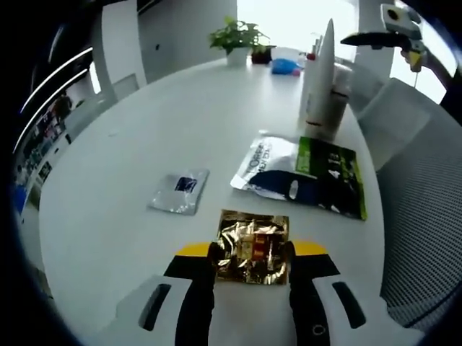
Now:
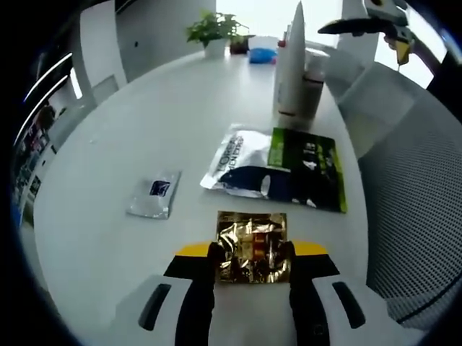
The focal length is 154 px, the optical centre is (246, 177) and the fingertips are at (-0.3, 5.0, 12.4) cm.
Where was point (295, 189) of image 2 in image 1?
[321, 195]
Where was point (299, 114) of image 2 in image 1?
[325, 125]
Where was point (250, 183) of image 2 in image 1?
[278, 186]
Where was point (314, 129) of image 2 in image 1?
[337, 140]
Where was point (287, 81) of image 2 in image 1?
[317, 93]
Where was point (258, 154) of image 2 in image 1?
[286, 160]
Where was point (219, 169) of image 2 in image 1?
[249, 171]
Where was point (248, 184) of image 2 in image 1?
[277, 187]
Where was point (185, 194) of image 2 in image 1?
[213, 193]
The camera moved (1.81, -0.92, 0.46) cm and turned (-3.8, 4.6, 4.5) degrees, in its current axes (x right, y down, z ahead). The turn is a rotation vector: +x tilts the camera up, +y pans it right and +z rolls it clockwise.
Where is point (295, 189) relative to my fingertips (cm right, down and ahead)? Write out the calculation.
Same point in image 1: (321, 195)
Lens distortion: too large to triangulate
Estimated depth ~ 15.1 cm
Right of the camera ~ 5.1 cm
Down from the camera ~ 1.2 cm
From the fingertips = (right, down, depth) - fingertips = (5.1, 1.2, 15.1) - (-0.3, 5.0, 12.4) = (5.4, -3.8, 2.7) cm
Is that point where the fingertips would close? no
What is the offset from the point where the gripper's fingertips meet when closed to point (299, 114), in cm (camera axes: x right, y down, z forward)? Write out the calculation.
Same point in image 1: (325, 125)
Lens distortion: too large to triangulate
Estimated depth ~ 18.5 cm
Right of the camera ~ 7.2 cm
Down from the camera ~ -8.5 cm
From the fingertips = (right, down, depth) - fingertips = (7.2, -8.5, 18.5) - (-0.3, 5.0, 12.4) = (7.5, -13.5, 6.1) cm
Is that point where the fingertips would close? no
